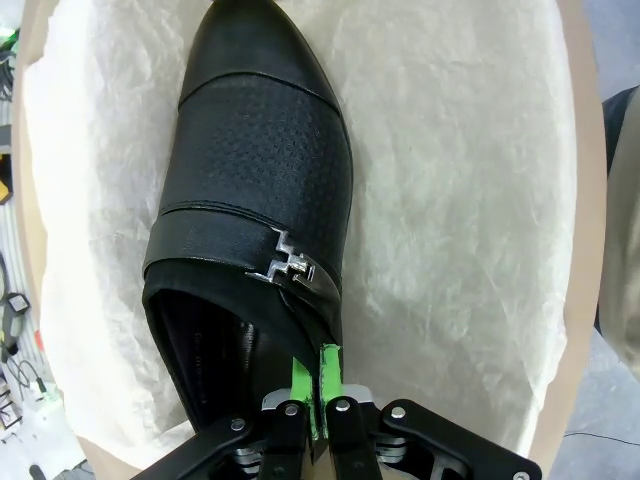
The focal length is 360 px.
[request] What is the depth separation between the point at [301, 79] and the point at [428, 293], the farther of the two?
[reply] 10.0 cm
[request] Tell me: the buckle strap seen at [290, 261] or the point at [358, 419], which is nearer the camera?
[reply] The point at [358, 419]
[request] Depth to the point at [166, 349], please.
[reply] 12.8 cm
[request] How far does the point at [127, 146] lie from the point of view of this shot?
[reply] 16.0 cm
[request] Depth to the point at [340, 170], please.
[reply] 15.7 cm
